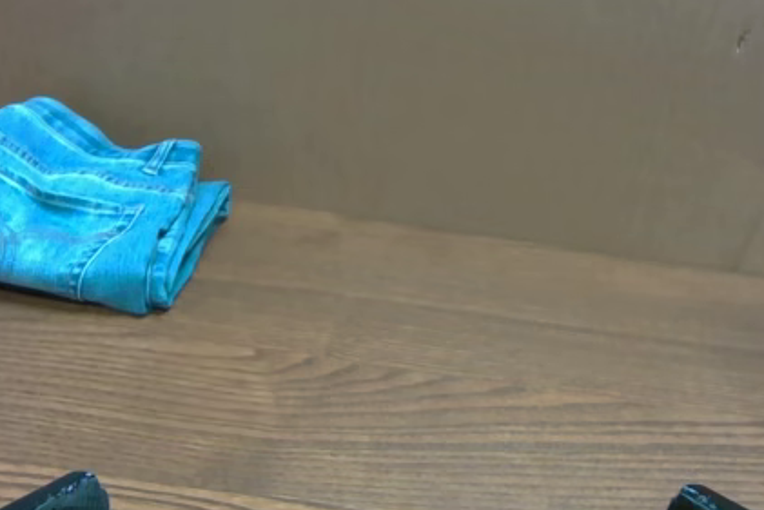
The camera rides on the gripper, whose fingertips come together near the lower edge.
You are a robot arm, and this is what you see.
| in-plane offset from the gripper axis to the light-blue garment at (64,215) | left by 9.8 inches / down by 2.6 inches |
